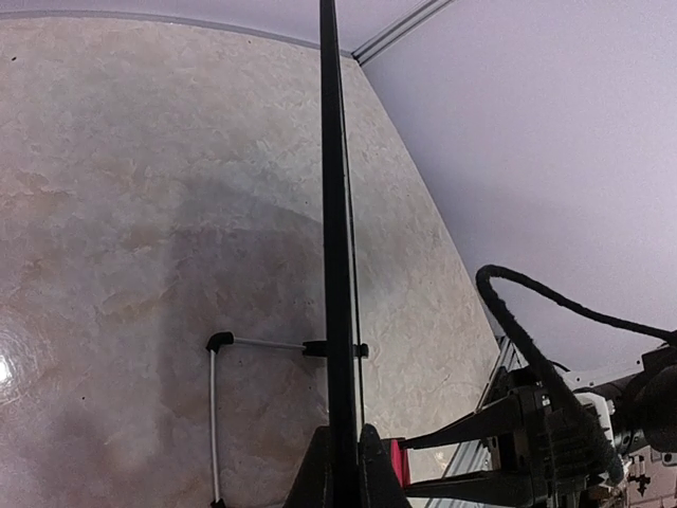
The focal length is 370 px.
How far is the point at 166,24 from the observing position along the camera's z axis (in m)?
0.37

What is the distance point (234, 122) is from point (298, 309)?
0.744ft

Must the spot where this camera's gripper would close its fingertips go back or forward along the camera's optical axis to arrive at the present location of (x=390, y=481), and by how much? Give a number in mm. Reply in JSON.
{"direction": "back", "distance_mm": 28}

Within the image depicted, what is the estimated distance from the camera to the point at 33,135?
224 millimetres

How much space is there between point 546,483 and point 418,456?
305mm

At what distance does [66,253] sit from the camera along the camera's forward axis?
0.23 meters

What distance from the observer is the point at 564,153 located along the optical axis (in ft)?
2.02

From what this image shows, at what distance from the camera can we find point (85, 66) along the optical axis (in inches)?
10.85

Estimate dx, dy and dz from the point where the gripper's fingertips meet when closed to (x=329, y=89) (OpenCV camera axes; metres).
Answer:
(-0.004, -0.103, 0.016)

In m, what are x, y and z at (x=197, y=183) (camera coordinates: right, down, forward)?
(-0.137, -0.069, 0.339)

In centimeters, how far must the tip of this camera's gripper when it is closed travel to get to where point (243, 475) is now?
23.0

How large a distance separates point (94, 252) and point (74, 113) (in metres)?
0.13

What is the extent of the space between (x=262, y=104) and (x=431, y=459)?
1.725 feet

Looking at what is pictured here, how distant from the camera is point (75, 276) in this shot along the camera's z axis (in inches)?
8.95

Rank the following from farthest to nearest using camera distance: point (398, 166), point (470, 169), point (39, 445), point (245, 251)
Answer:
1. point (470, 169)
2. point (398, 166)
3. point (245, 251)
4. point (39, 445)

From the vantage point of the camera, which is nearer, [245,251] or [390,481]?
[390,481]

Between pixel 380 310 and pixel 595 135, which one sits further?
pixel 595 135

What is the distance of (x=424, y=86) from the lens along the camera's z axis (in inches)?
29.23

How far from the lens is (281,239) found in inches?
15.64

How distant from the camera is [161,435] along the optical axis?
23.3 cm

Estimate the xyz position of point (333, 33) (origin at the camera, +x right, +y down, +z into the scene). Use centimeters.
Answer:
(-0.2, -8.4, 12.4)

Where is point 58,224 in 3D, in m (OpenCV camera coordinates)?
(-0.213, -0.023, 0.228)

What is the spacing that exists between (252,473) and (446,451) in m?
0.33

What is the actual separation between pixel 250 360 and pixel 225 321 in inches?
1.61

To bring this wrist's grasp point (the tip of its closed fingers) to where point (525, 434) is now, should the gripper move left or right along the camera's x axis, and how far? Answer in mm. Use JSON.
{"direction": "right", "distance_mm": 103}

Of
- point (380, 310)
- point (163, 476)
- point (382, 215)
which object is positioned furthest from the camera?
point (382, 215)

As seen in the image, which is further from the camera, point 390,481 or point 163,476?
point 163,476
